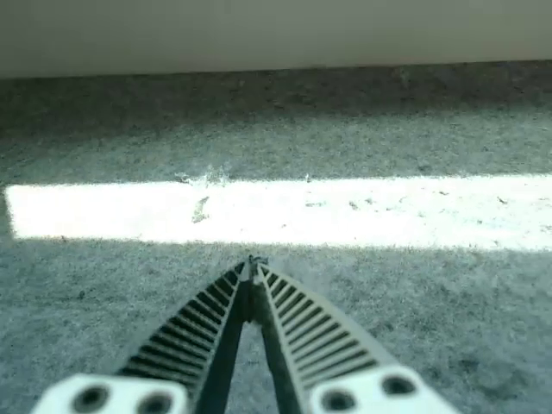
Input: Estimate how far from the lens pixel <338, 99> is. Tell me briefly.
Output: Close to 40.0 cm.
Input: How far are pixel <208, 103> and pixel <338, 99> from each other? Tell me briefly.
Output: About 13.5 cm apart.
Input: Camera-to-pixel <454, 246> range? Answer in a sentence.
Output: Its depth is about 26.9 cm.
